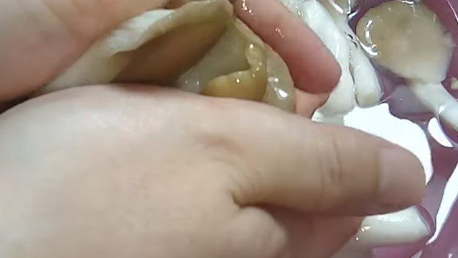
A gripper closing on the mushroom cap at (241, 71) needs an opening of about 0.026 meters.
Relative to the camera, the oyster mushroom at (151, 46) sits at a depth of 0.311 meters.
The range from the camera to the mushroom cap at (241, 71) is 0.324 meters.
